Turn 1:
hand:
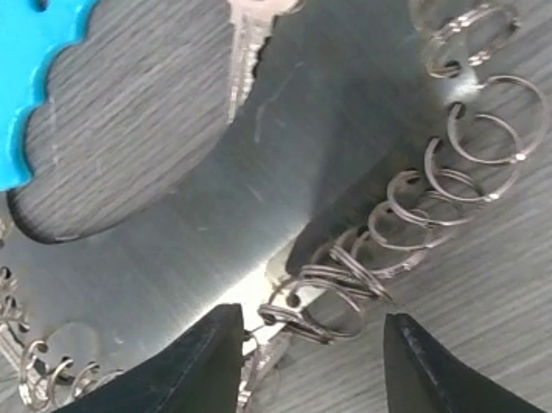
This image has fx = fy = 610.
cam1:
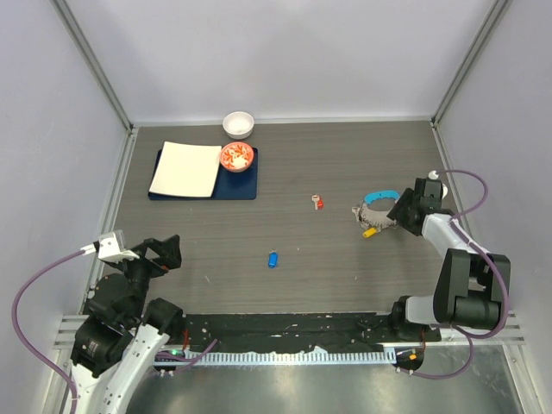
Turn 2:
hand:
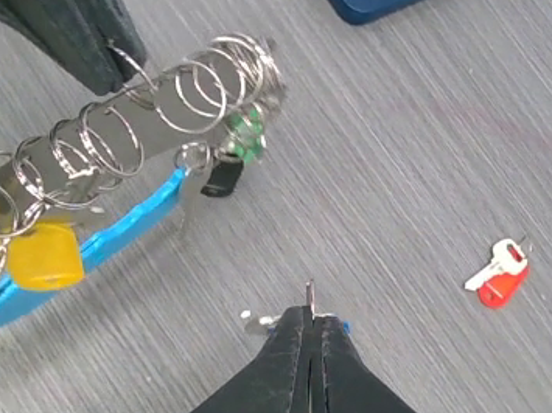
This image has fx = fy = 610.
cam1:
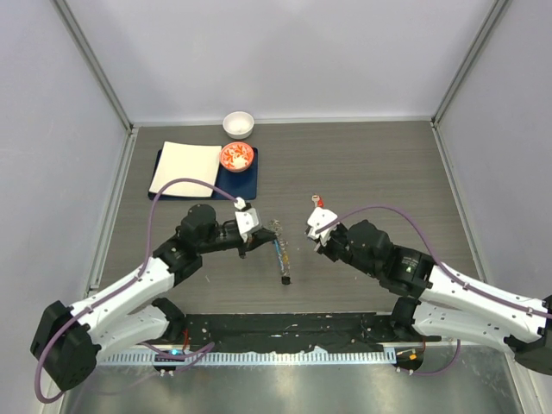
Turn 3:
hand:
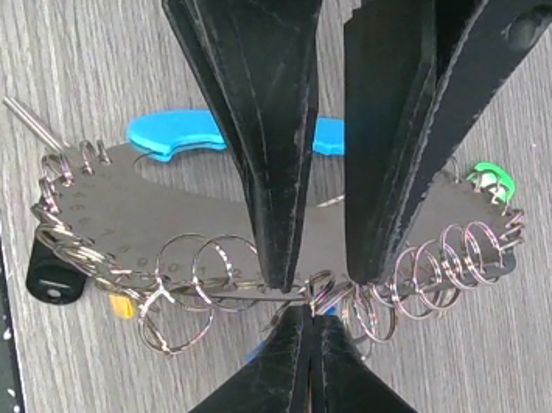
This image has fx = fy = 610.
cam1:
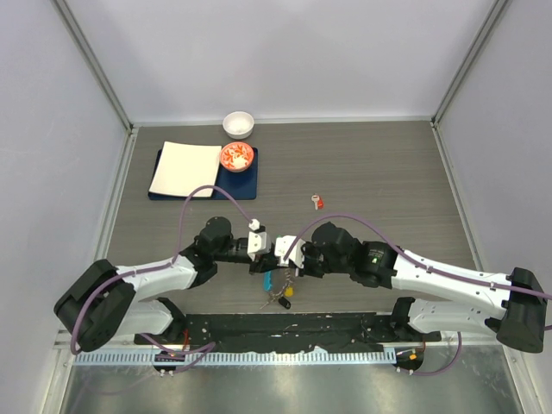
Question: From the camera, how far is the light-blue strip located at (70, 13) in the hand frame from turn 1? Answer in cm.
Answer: 17.1 cm

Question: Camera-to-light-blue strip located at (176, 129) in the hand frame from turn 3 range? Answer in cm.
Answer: 25.1 cm

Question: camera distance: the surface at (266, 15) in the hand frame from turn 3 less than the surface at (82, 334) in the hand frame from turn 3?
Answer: yes

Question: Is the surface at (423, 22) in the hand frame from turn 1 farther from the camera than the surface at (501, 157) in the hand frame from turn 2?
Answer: no

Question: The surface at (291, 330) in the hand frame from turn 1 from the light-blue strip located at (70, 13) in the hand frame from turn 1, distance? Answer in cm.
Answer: 10.5 cm

